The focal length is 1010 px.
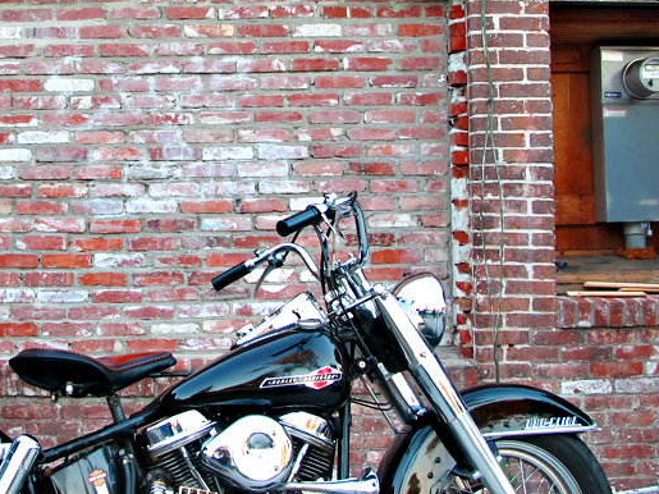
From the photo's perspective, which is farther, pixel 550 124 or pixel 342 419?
pixel 550 124

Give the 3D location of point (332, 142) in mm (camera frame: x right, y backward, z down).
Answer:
(3, -4704, -483)

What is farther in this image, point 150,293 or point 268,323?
point 150,293

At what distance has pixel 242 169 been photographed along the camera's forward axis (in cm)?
464

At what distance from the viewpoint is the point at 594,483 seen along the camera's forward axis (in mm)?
3156

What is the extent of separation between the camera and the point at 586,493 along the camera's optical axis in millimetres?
3150

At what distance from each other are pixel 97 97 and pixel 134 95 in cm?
17

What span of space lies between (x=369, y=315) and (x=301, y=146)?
6.15 ft

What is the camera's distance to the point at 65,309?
450 centimetres

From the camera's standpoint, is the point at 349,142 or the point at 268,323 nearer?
the point at 268,323

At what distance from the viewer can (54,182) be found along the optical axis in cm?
450

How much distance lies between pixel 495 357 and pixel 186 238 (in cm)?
147

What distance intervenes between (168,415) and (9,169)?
2193 millimetres

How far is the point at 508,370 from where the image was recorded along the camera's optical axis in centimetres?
470

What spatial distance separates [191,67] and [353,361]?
7.00 ft

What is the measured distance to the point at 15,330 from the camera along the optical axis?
4.47 meters

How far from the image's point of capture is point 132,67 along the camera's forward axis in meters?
4.57

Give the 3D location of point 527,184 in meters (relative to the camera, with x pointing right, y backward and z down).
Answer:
(0.87, -4.74, -0.28)

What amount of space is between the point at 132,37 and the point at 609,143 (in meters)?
2.36

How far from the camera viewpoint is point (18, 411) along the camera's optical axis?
4300 millimetres

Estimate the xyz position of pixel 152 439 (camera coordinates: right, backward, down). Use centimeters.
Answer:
(-47, -267, 51)
